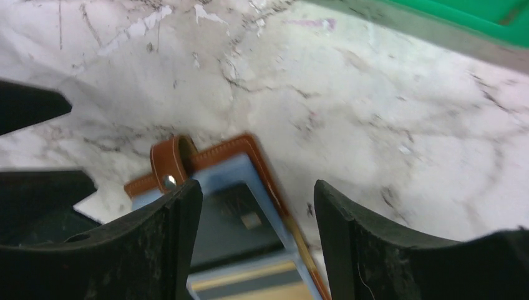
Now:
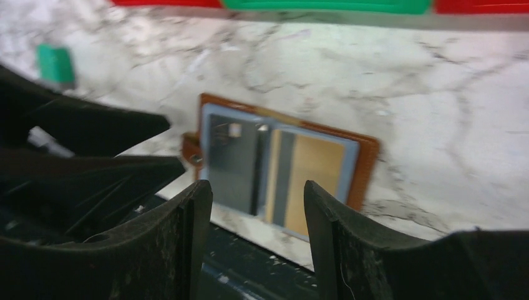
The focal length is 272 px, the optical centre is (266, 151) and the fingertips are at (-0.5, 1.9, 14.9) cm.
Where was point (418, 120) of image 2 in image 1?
[443, 166]
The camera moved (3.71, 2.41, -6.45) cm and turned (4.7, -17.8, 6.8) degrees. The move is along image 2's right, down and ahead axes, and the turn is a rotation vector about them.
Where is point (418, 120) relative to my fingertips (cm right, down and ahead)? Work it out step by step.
Match in image 1: (443, 166)
Lens distortion: small
With the camera's turn undone = (443, 166) rotated by (-4.7, 17.8, -6.8) degrees = (604, 163)
Parallax in x = 604 - 418 = 186 px
Pixels from centre = 604 - 266 = 338 px
Depth = (focal length * move right - pixels from centre * move ahead) / parallax = (272 * 3.71 - 338 * (-6.45)) / 186 = (1009.12 - (-2180.1)) / 186 = 3189.22 / 186 = 17.1 cm
Right of the camera = (x - centre x) * depth / focal length = (418 - 266) * 17.1 / 272 = 9.6 cm
Down from the camera = (y - centre y) * depth / focal length = (120 - 151) * 17.1 / 272 = -1.9 cm
From the fingertips = (right, down, depth) - fingertips = (9.6, -1.9, 17.1) - (-0.5, 1.9, 14.9) = (10.1, -3.8, 2.2) cm
Between the fingers? no
